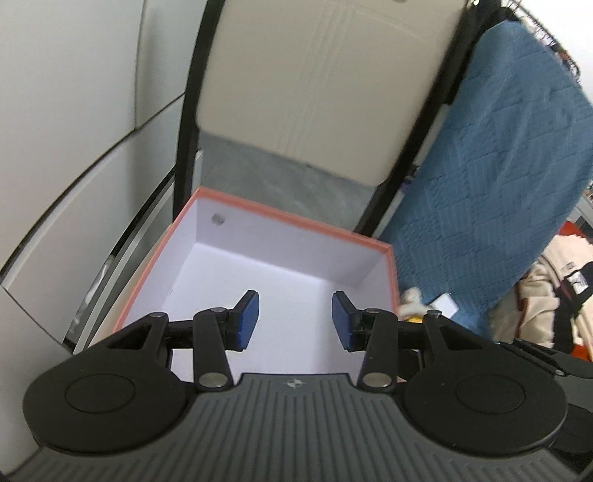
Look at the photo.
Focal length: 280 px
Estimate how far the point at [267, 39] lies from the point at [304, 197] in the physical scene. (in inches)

38.1 in

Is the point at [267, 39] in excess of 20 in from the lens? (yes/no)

No

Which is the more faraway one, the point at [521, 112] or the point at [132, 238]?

The point at [132, 238]

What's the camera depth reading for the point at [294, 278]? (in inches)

18.7 in

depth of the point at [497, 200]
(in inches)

14.5 in

